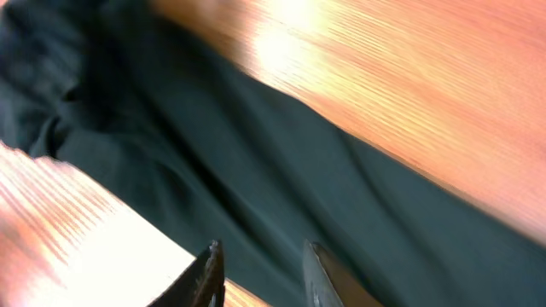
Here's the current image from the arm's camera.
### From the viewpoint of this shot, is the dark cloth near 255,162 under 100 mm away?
no

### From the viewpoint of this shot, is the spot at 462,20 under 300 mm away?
yes

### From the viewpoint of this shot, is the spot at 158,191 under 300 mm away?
yes

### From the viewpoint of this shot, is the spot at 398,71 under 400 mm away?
yes

